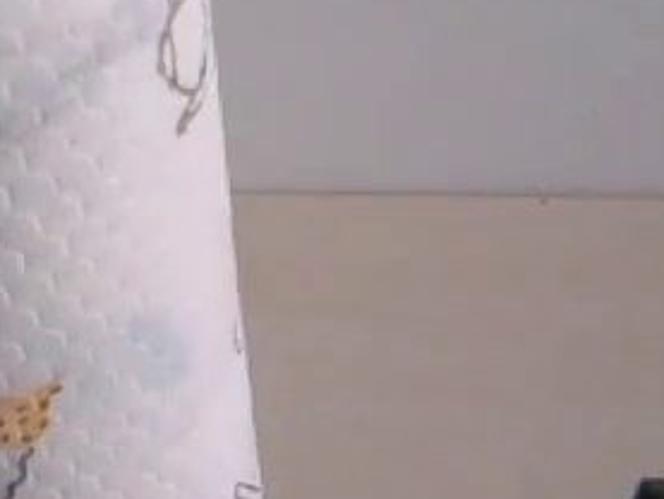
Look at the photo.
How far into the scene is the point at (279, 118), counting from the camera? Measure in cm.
Roughly 47.8 centimetres.
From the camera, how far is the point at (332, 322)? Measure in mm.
443 millimetres, roughly.
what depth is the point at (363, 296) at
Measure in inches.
Depth: 17.8 inches.
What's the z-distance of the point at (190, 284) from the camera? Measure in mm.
Close to 187 millimetres.
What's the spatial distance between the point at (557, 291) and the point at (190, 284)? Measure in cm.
Estimated: 28.4 centimetres.
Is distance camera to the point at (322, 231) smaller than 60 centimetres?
yes
